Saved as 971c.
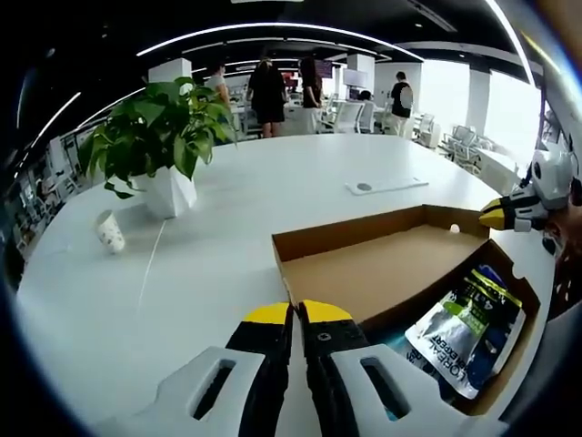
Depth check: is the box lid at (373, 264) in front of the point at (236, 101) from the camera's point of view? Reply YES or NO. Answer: YES
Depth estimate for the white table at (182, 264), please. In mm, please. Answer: It's roughly 279 mm from the lens.
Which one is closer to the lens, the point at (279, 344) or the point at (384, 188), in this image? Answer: The point at (279, 344).
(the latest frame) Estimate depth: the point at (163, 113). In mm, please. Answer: That's 237 mm.
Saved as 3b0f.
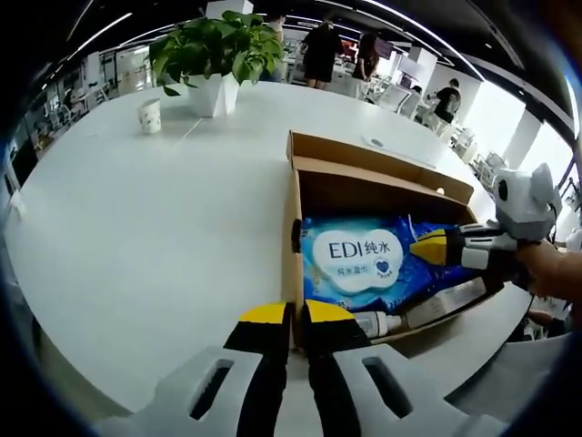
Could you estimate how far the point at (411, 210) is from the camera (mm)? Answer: About 227 mm from the camera.
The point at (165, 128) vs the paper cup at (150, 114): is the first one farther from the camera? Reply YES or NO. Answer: YES
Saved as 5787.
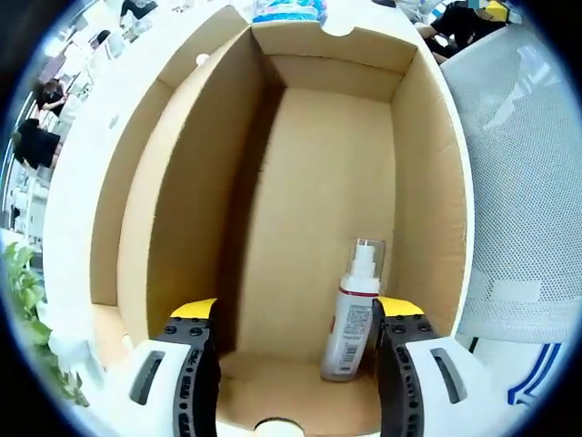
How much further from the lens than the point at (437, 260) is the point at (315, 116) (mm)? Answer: 96 mm, approximately.
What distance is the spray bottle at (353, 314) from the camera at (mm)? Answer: I'd say 107 mm.
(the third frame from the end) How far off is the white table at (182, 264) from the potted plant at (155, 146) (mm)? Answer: It's about 218 mm.
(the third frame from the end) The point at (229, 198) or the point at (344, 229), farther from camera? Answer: The point at (229, 198) is more distant.
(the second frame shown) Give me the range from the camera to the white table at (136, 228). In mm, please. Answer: Roughly 200 mm from the viewpoint.
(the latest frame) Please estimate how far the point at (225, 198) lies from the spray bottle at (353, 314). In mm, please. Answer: Roughly 131 mm in a straight line.
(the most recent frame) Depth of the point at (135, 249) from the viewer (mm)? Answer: Roughly 79 mm.
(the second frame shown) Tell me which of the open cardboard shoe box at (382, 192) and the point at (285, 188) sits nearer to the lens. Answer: The open cardboard shoe box at (382, 192) is in front.
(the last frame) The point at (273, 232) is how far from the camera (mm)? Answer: It's about 162 mm away.
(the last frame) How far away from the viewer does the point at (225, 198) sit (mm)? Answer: Somewhere near 152 mm.
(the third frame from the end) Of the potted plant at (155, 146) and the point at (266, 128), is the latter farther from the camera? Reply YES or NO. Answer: YES
